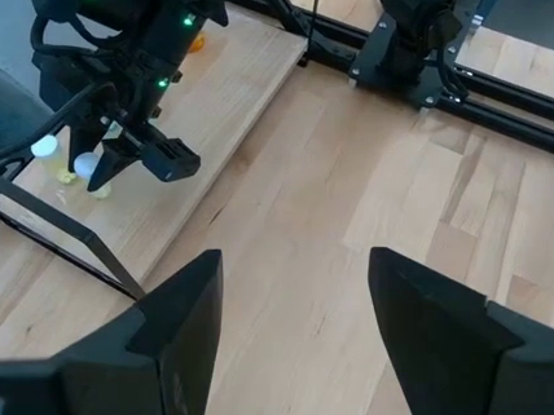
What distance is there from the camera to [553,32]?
1.79m

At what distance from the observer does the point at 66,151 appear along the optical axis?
481 mm

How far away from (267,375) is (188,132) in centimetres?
29.1

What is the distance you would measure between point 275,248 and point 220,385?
0.517ft

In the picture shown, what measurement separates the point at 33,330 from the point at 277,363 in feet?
0.86

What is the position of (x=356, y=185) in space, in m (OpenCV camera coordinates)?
(0.099, -0.028, 0.531)

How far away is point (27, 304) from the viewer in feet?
1.48

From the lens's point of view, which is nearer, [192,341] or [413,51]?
[192,341]

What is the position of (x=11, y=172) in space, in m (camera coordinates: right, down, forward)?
(-0.327, -0.043, 0.501)

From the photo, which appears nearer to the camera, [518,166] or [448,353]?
[448,353]

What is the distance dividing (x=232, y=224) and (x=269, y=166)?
0.09 meters

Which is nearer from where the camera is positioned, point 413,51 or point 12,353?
point 12,353

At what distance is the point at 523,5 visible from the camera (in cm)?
187.0

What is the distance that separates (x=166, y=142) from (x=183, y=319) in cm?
32.3

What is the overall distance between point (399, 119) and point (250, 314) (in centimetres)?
33.3

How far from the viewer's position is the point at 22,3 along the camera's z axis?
5.925 ft

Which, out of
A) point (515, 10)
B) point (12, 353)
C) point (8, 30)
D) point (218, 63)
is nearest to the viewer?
point (12, 353)

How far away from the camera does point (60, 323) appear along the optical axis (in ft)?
1.45

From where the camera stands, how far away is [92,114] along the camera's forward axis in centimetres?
33.5

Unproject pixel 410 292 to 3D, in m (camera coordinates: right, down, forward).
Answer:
(0.028, 0.018, 0.089)

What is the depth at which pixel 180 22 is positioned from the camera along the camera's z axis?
33.3cm

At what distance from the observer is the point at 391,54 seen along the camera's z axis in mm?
559

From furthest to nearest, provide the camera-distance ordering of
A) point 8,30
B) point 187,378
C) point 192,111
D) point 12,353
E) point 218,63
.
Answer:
1. point 8,30
2. point 218,63
3. point 192,111
4. point 12,353
5. point 187,378
